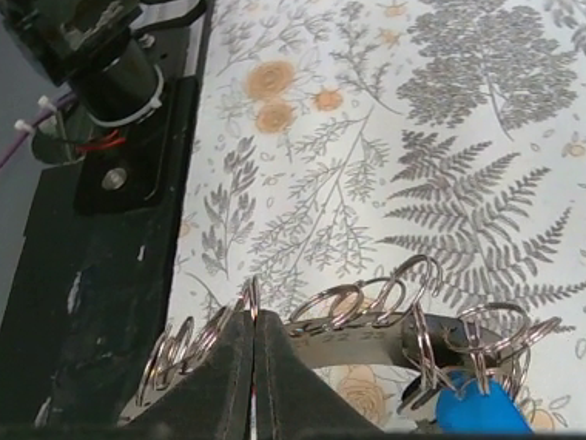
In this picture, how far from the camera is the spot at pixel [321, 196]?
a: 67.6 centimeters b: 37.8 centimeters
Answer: b
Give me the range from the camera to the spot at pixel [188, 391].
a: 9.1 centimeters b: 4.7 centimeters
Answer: a
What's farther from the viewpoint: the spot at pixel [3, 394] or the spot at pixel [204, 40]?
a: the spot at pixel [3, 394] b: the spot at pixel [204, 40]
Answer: b
